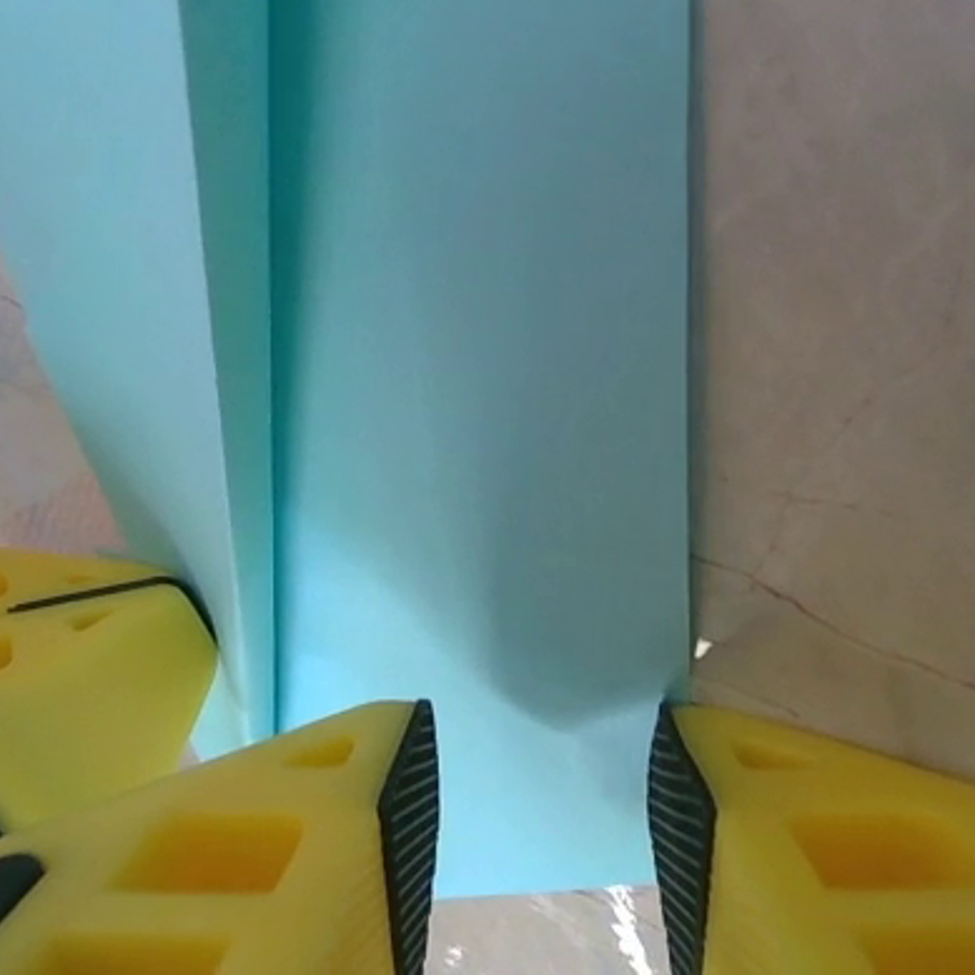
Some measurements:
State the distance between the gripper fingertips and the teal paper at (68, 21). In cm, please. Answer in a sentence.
The distance from the fingertips to the teal paper at (68, 21) is 7.9 cm.
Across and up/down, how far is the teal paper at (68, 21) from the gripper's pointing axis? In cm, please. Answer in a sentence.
To center the teal paper at (68, 21) on the tool axis, the gripper moves 4.3 cm to the left and 6.2 cm up.
